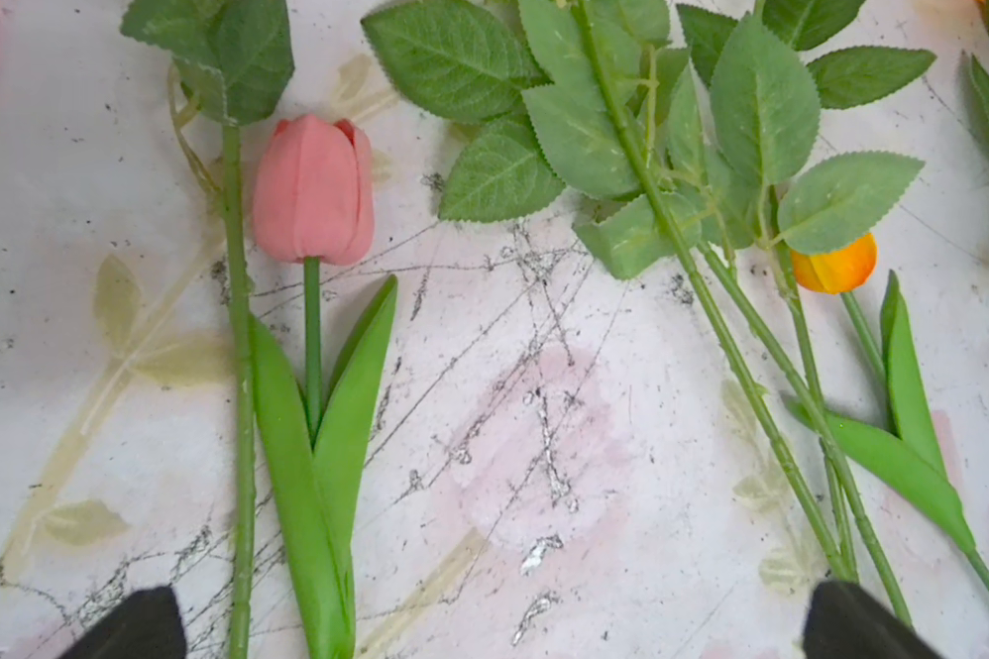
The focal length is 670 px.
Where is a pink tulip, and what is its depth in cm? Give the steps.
Location: (314, 188)
Opposite edges: (313, 114), (313, 258)
Size in pixels = 258 - 114 = 144 px
Actual size ≈ 4.0 cm
Depth = focal length * actual size / size in pixels = 670 * 4.0 / 144 = 18.6 cm
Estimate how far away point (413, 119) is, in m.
0.24
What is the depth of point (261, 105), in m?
0.21
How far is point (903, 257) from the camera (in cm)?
32.8
